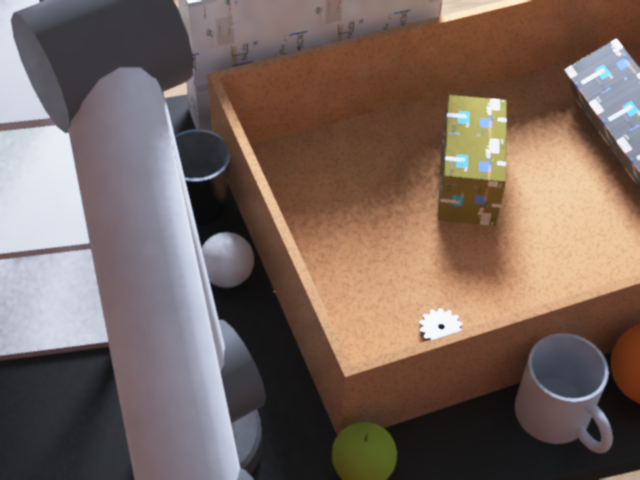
Operator: Estimate the distance between the camera and the spot at <268, 57>. Report lengths in m.
Robot: The depth is 1.248 m.
Operator: Distance of the gear seen at <438, 323> from the lens (m)?
Robot: 1.151 m or so.
Operator: I want to know how far the ball seen at <227, 259> is from the camera. Report lengths in m.
Robot: The ball seen at <227, 259> sits about 1.147 m away.
Operator: In terms of distance from the camera, does the box seen at <473, 160> exceed the spot at <183, 324>? Write 1 for yes and 0 for no.
Robot: 1
Operator: What's the range from the camera to the spot at <465, 25> (m)?
Robot: That's 1.290 m.
Operator: distance between the mug seen at <568, 378> and the ball seen at <227, 259> (m)?
Robot: I get 0.358 m.
Operator: camera to the spot at <93, 160> distance pls
Report lengths in m.
Robot: Roughly 0.726 m from the viewpoint.
Operator: Next, the distance between the gear seen at <438, 323> and the box seen at <473, 160>. Report lengths in m.
Robot: Approximately 0.181 m.
